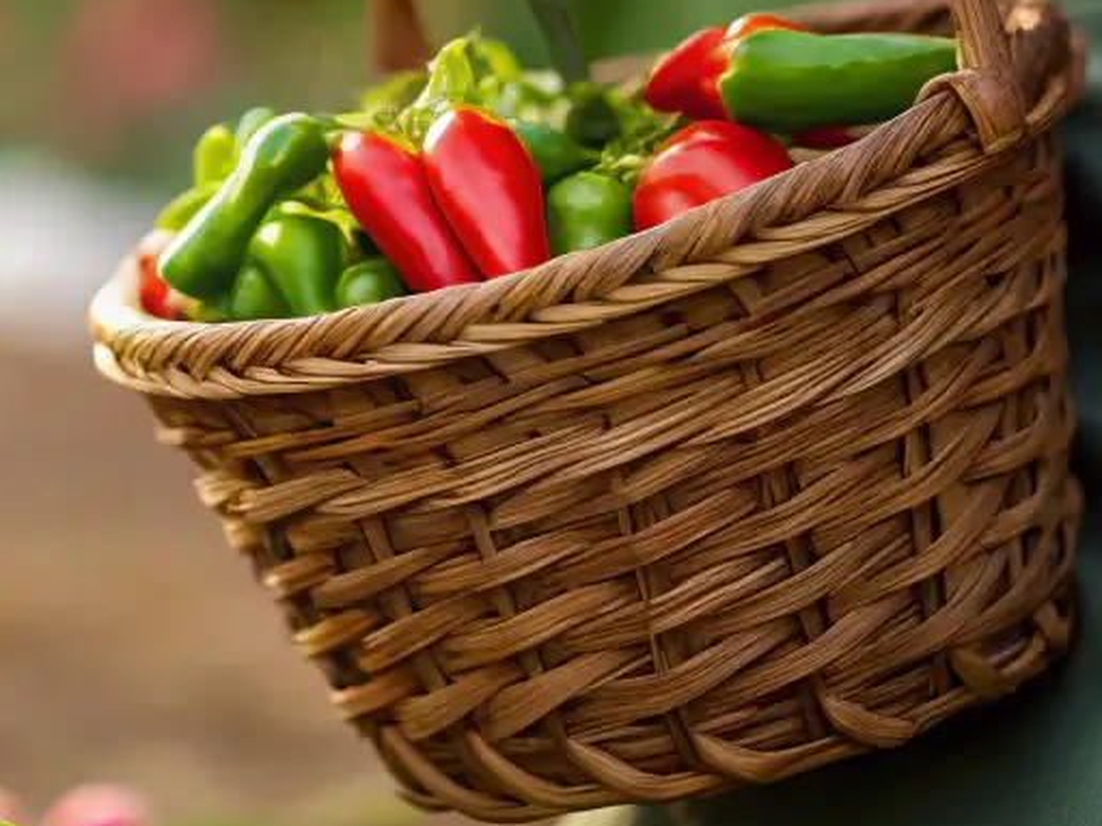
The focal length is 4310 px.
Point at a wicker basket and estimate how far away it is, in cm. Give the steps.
Pixel: (684, 432)
Edge pixels: (339, 689), (1072, 98)
Span in pixels = √((1072 - 339)² + (689 - 98)²) = 942 px
True span ≈ 27.4 cm
Depth = focal length · true span / span in pixels = 4310 · 27.4 / 942 = 125.4 cm
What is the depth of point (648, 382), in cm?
122.3
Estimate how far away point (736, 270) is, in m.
1.206
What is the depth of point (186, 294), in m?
1.313
